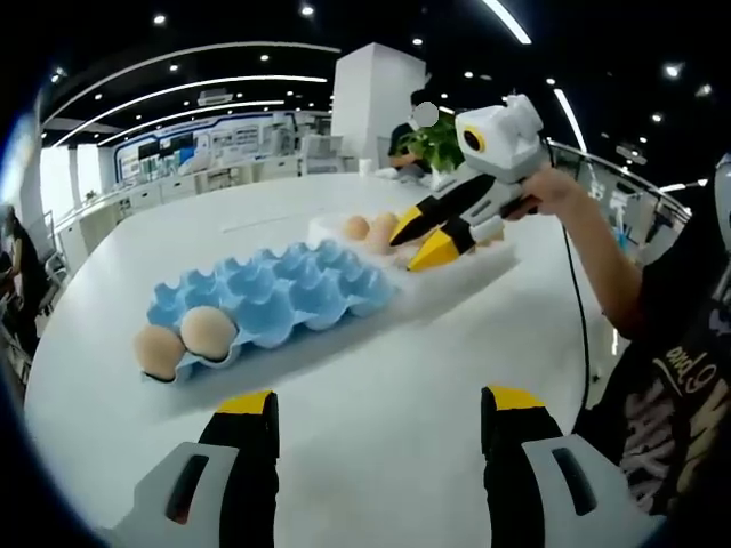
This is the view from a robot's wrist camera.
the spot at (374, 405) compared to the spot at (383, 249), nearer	the spot at (374, 405)
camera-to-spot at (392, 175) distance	101.7 centimeters
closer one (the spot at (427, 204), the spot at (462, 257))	the spot at (427, 204)
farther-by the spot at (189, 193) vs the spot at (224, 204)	121.2 centimeters
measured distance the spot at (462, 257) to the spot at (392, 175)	85.0 centimeters
